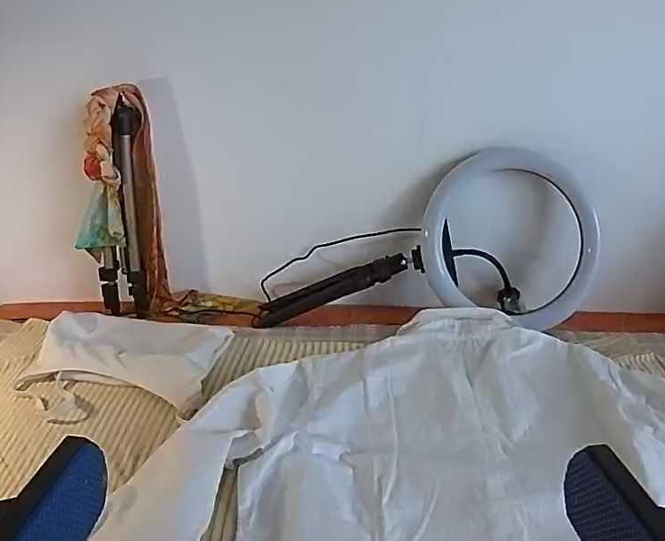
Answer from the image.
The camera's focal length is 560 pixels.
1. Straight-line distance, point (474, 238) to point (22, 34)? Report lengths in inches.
Estimated: 28.6 in.
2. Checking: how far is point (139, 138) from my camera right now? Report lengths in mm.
About 698 mm.
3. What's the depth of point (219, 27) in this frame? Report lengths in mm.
It's about 669 mm away.
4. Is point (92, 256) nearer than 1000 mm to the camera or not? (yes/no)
yes
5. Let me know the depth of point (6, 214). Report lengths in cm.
Somewhere near 77.6 cm.
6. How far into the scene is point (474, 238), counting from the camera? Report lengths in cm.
It's about 75.2 cm away.
